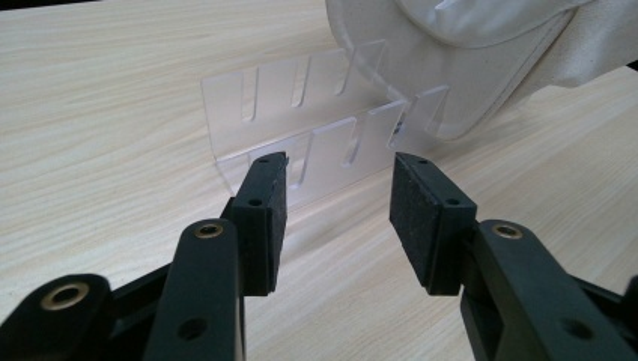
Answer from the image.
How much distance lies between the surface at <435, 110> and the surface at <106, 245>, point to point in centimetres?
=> 22.3
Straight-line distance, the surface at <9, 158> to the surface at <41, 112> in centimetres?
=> 4.8
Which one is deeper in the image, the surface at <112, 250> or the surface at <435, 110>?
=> surface at <435, 110>
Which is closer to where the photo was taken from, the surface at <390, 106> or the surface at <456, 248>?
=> surface at <456, 248>
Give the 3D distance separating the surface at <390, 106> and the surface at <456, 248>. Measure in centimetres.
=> 12.8
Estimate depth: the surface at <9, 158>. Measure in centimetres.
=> 21.4
